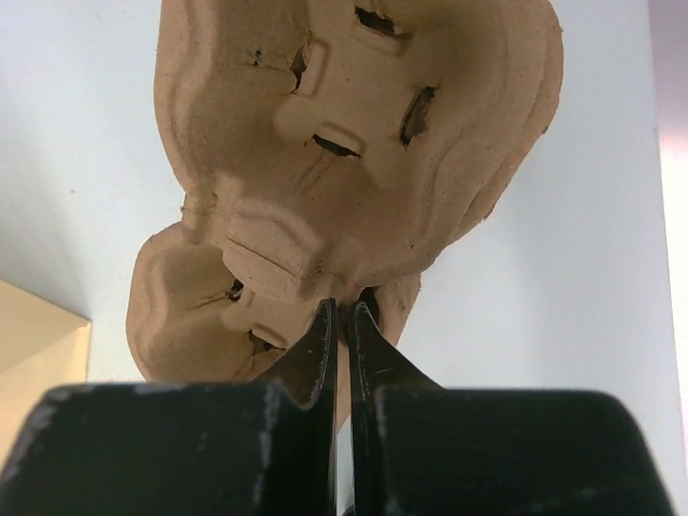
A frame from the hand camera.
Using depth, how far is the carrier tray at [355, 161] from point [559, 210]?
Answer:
About 14 cm.
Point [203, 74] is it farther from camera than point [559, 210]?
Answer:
Nope.
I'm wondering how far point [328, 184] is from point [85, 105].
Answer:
About 23 cm.
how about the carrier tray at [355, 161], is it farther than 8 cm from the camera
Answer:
Yep.
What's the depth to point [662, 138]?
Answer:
About 20 cm.
